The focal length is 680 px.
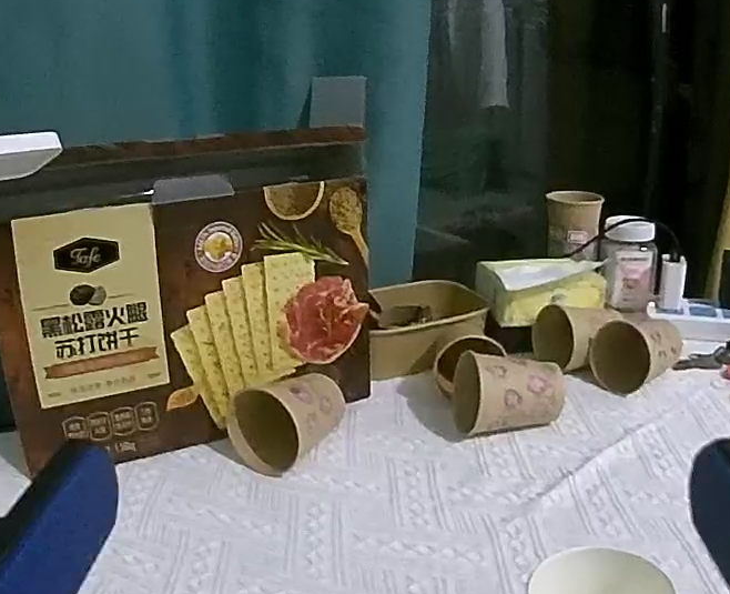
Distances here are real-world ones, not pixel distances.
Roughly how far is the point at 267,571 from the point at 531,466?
0.235 meters

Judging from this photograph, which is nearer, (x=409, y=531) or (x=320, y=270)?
(x=409, y=531)

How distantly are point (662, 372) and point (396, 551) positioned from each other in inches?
14.35

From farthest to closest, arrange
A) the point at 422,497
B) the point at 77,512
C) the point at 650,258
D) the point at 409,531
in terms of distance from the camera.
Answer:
the point at 650,258 > the point at 422,497 > the point at 409,531 > the point at 77,512

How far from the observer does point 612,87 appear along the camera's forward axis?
1309mm

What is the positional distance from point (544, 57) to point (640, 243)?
30.09 inches

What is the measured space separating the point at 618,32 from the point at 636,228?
667 mm

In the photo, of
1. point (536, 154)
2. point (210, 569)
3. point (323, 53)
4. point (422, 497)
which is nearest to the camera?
point (210, 569)

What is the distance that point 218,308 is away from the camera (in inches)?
21.87

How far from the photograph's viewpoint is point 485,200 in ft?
5.181

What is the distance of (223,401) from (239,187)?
0.184 meters

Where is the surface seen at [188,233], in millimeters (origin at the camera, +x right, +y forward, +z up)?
(-139, 523, 48)

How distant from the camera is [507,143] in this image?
1.530 m

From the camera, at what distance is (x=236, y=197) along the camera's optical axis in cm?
53.8

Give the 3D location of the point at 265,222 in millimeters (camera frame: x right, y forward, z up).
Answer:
(-82, 559, 61)

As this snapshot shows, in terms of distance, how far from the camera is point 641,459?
0.535m

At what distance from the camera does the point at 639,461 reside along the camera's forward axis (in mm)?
532

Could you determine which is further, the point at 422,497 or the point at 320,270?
the point at 320,270

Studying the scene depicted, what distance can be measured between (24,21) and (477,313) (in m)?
0.529

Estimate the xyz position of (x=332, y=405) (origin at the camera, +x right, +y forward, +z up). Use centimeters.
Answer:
(-2.8, 56.8, -9.1)

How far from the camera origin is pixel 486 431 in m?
0.579

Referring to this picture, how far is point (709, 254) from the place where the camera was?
115.1 cm

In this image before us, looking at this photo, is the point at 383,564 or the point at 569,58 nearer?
the point at 383,564
